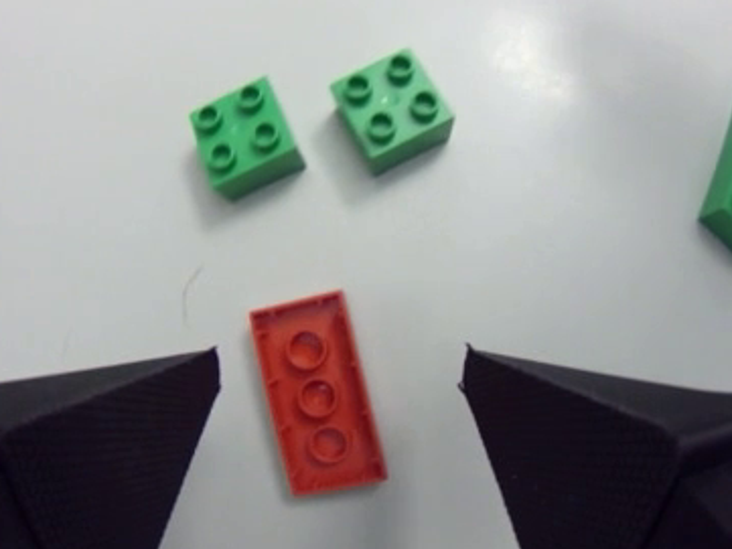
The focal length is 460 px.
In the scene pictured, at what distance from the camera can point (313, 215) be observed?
0.160 metres

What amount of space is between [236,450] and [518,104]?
0.541 ft

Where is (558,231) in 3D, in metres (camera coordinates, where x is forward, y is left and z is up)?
(0.154, -0.069, 0.014)

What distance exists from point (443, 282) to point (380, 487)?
0.245ft

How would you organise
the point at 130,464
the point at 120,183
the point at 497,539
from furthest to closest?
the point at 120,183, the point at 497,539, the point at 130,464

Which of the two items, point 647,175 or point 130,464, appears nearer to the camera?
point 130,464

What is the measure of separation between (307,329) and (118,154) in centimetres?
11.0

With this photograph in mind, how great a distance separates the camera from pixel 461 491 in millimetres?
147

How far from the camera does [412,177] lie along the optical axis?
0.159m

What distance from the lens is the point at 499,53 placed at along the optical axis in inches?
6.38

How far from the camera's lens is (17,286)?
0.545 ft

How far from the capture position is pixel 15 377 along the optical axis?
0.162 m

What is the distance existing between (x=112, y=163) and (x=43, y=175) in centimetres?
4.2

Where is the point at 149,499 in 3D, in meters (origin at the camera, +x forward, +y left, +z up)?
(0.077, 0.042, -0.046)

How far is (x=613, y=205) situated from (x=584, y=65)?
59 millimetres

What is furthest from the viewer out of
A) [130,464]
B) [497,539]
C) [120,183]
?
[120,183]

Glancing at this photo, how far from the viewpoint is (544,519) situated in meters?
0.079

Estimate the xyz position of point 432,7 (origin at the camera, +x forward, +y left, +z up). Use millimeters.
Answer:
(166, -29, 109)

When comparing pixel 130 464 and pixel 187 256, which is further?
pixel 187 256

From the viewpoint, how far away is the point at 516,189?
157mm

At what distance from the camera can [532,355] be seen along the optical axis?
0.495 feet

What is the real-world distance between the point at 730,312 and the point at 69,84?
31.4 centimetres
